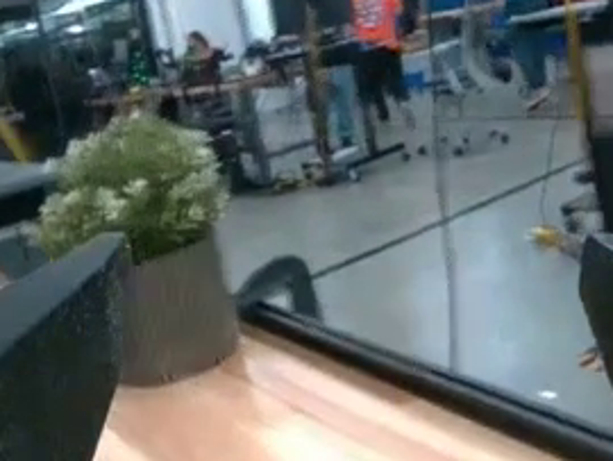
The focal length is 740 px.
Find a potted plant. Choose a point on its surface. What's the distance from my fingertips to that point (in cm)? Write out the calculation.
Where the fingertips would meet: at (369, 260), depth ~ 10.9 cm
Potted plant: at (139, 185), depth ~ 62.4 cm
Forward = object depth - fingertip depth = 62.4 - 10.9 = 51.5 cm
Right of the fingertips ~ -14.5 cm
Down from the fingertips ~ 2.4 cm
Total distance = sqrt(forward**2 + right**2 + down**2) = sqrt(51.5**2 + (-14.5)**2 + 2.4**2) = 53.6 cm
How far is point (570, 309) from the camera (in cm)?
262.4
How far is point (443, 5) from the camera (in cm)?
507.7
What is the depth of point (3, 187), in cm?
109.2
